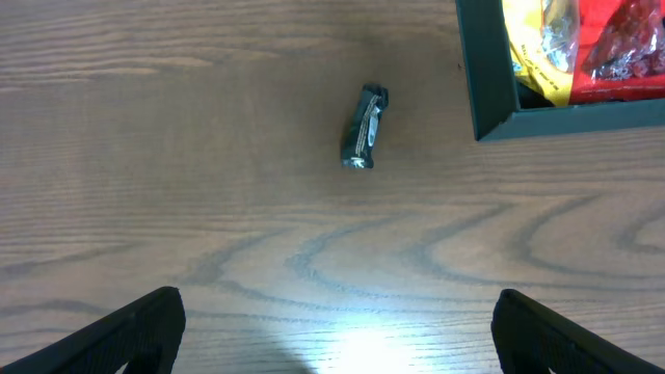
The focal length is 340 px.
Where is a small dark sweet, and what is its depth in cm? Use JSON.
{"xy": [361, 136], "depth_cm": 31.4}
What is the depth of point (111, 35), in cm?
36.9
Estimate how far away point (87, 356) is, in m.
0.06
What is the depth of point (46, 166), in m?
0.35
